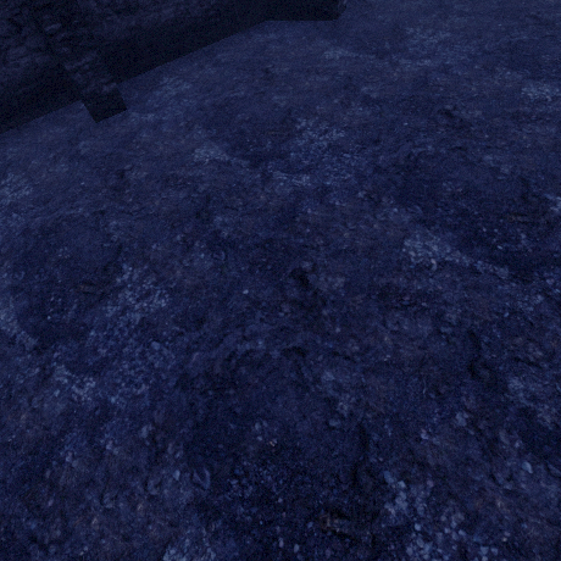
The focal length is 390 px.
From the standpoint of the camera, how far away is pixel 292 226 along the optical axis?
446 centimetres

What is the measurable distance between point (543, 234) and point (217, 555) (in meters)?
3.95

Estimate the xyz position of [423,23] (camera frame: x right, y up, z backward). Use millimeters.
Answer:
(2684, 4830, -6961)

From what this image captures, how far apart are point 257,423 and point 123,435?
1.14 m

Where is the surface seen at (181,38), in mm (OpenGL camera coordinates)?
(-2037, 4969, -7377)

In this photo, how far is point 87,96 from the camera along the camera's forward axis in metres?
6.11

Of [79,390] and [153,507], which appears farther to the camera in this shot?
[79,390]

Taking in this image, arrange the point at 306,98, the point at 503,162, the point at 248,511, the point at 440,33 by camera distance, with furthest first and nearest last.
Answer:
1. the point at 440,33
2. the point at 306,98
3. the point at 503,162
4. the point at 248,511

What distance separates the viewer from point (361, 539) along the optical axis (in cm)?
280

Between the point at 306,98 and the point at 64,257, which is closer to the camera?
the point at 64,257

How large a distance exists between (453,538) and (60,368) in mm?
3474

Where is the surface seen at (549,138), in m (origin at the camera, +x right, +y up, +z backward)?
(3.24, 1.74, -4.74)

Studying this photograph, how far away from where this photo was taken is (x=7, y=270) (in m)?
4.66

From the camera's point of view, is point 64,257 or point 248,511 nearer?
point 248,511

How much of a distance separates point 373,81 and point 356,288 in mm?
3997

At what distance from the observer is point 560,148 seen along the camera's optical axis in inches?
182

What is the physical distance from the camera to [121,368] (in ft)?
12.2

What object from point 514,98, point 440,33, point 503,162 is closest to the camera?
point 503,162

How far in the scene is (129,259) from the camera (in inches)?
177

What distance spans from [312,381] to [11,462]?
261 centimetres

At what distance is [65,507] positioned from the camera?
10.2 feet

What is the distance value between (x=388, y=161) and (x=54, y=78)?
245 inches

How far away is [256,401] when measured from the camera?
3384mm
